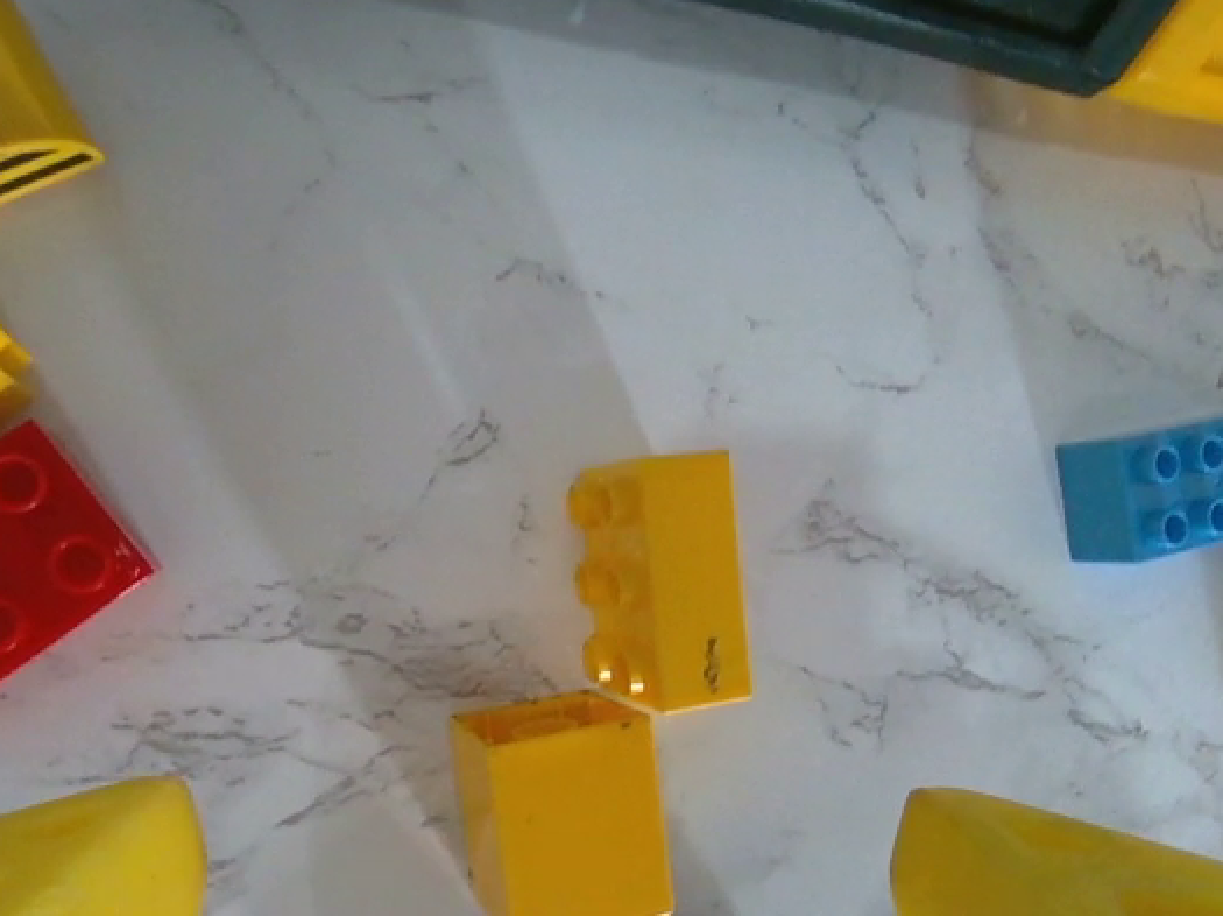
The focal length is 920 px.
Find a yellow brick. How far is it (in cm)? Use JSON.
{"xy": [555, 774], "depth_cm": 16.2}
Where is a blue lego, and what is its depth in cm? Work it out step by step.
Pixel: (1182, 488)
Opposite edges: (1170, 431), (1190, 548)
Size in the image = √((1190 − 1170)² + (548 − 431)²) = 119 px
Actual size ≈ 2.9 cm
Depth = focal length × actual size / size in the image = 920 × 2.9 / 119 = 22.4 cm
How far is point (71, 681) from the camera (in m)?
0.166
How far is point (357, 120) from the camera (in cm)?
18.2
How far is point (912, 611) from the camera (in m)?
0.224
